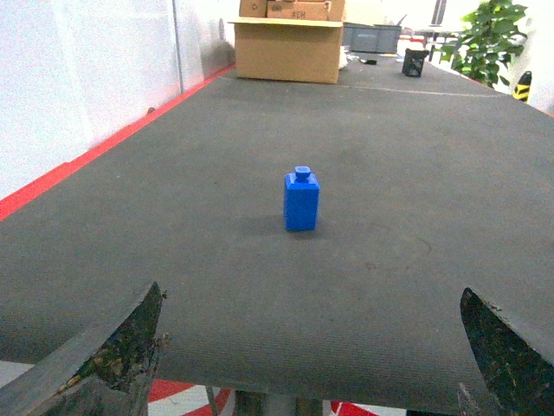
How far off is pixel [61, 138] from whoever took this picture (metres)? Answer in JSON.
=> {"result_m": 0.708}
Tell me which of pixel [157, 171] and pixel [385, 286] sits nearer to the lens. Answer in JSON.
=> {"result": "pixel [385, 286]"}
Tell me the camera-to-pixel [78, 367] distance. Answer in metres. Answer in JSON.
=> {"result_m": 0.064}
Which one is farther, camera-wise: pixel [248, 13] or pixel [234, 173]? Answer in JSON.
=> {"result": "pixel [248, 13]"}
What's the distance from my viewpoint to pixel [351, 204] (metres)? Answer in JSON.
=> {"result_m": 0.597}
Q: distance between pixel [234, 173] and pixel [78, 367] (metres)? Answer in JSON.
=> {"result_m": 0.641}
